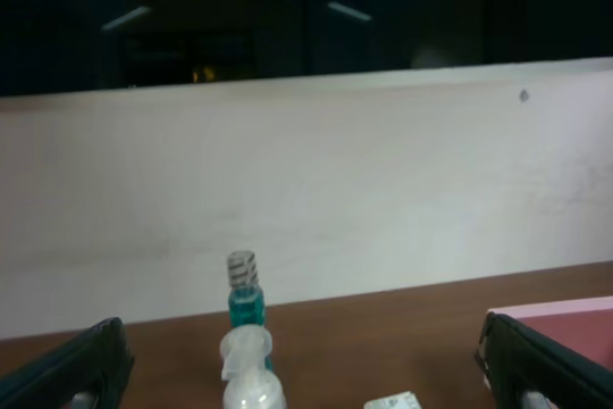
1. gripper has to go right for the teal bottle seen at (245, 298)? Return a boolean.
False
2. Find the distance between the teal bottle seen at (245, 298) and the camera. Answer in metres. Reply in plain English.
Depth: 0.384 m.
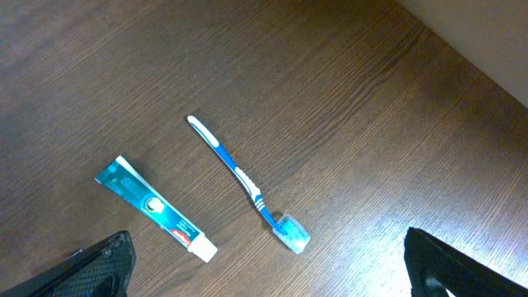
3. gripper has to go right for the toothpaste seen at (155, 209)? Return a boolean.
False
4. Find the distance between the toothpaste seen at (155, 209) and the camera. Answer in metres. Reply in plain English.
Depth: 0.267 m.
